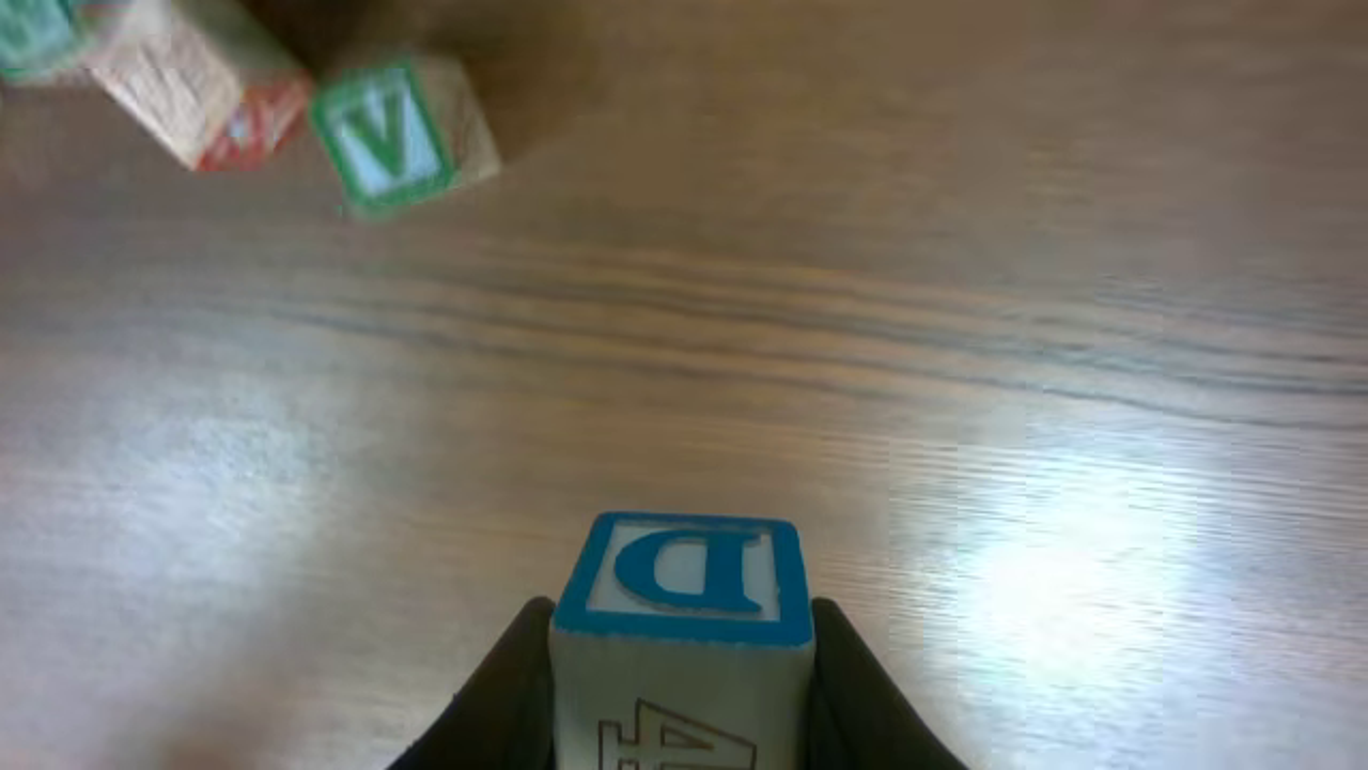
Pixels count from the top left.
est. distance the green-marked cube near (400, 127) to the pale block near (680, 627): 5.5 inches
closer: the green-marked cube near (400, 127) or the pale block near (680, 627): the pale block
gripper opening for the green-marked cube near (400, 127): 1.6 inches
